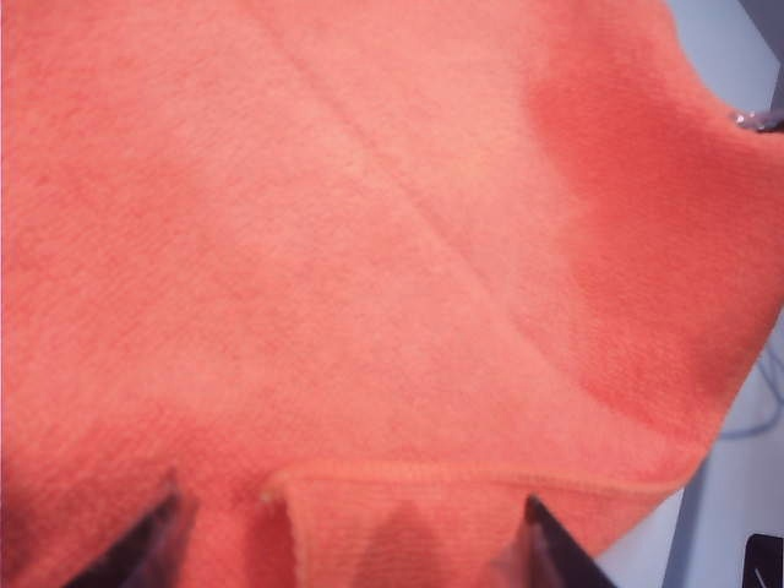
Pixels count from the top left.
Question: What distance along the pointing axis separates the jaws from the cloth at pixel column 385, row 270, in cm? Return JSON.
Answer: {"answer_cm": 8.3}

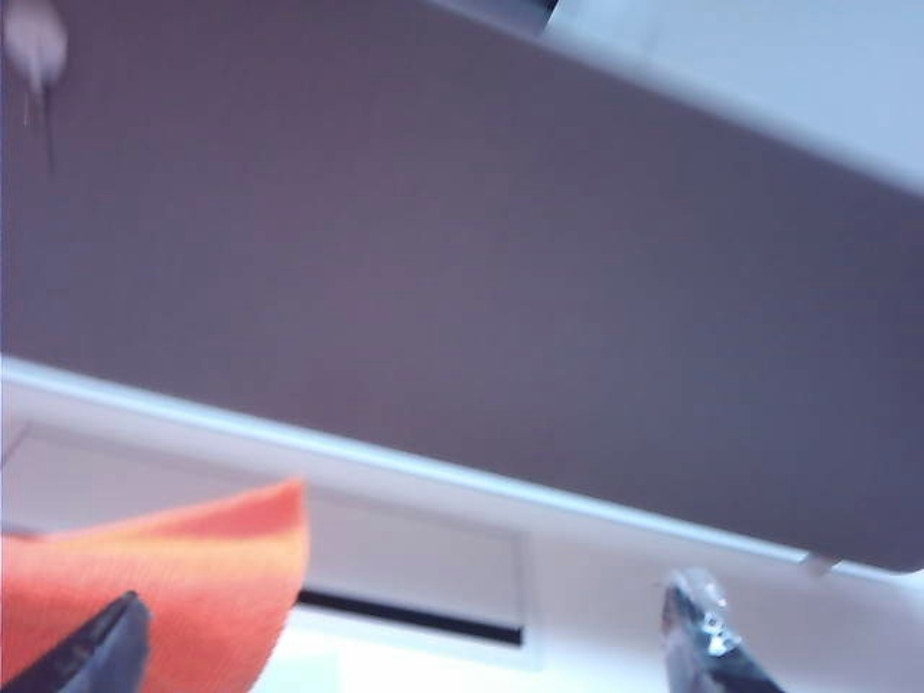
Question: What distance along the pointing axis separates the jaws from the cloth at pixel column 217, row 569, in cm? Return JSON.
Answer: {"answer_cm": 7.5}

